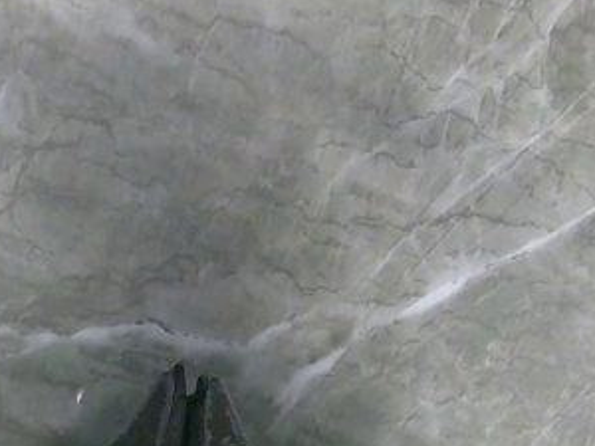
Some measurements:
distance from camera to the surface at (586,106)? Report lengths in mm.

208 mm

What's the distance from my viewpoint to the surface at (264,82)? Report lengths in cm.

17.7 cm

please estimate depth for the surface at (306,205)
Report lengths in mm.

185 mm

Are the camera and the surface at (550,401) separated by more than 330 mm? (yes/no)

no

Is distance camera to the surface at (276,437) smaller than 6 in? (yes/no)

no

